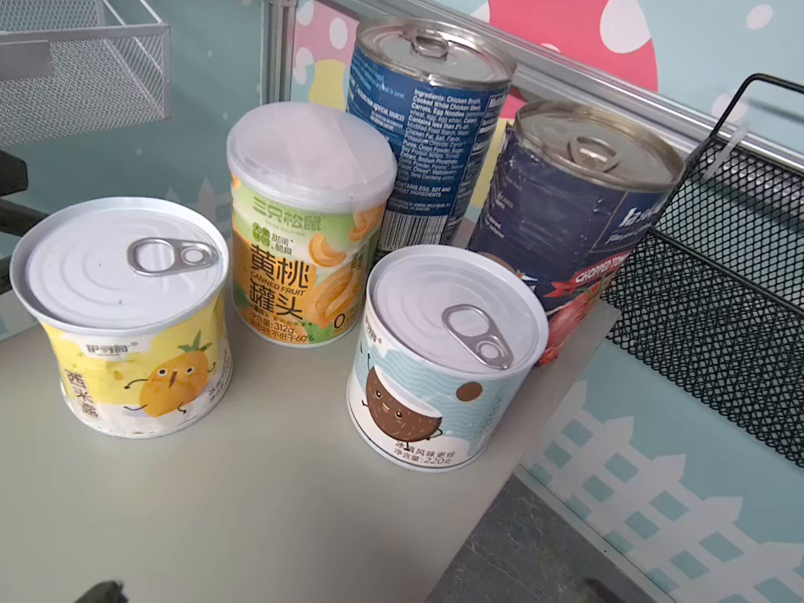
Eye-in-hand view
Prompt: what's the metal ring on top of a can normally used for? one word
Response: Opening

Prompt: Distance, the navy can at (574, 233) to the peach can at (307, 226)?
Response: I get 11.4 centimeters.

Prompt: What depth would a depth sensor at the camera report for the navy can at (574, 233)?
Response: Maybe 19.5 centimeters.

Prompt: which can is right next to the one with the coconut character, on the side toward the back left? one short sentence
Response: The green and orange can with the clear plastic lid is next to it, toward the back left.

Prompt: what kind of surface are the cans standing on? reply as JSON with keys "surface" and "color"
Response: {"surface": "flat tabletop", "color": "grey"}

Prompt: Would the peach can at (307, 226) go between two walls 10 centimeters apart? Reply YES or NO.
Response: YES

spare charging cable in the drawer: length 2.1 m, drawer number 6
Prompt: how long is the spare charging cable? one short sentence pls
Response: The spare charging cable is 2.1 m long.

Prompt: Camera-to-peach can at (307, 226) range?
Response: About 18.9 centimeters.

